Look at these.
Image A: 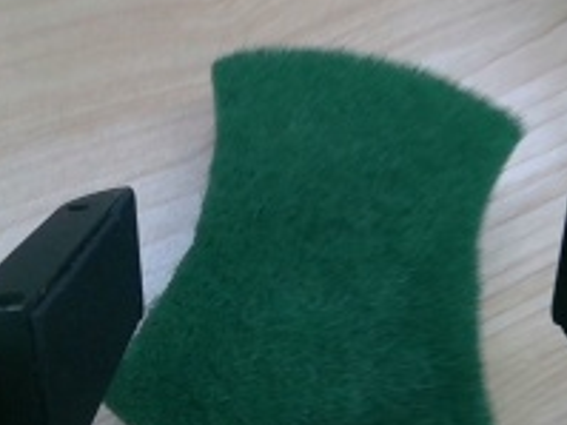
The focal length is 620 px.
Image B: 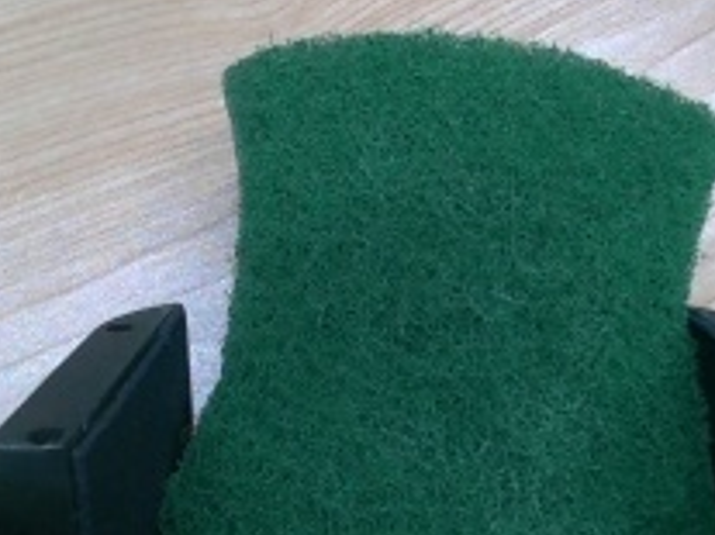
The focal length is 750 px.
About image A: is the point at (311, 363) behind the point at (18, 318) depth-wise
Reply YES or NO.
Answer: YES.
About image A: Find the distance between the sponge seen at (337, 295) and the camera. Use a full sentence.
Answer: The picture puts the sponge seen at (337, 295) at a depth of 140 mm.
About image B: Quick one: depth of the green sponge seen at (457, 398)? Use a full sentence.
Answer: Relative to the camera, the green sponge seen at (457, 398) sits at a depth of 81 mm.
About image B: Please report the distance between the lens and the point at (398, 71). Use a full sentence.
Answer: Looking through the camera, the point at (398, 71) is about 94 mm away.
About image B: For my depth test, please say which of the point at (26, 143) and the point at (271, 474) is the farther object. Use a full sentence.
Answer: Depth comparison of the point at (26, 143) and the point at (271, 474): the farther is the point at (26, 143).
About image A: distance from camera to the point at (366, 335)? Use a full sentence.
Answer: The camera is separated from the point at (366, 335) by 131 mm.
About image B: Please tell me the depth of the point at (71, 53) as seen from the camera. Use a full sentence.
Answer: The depth of the point at (71, 53) is 149 mm.
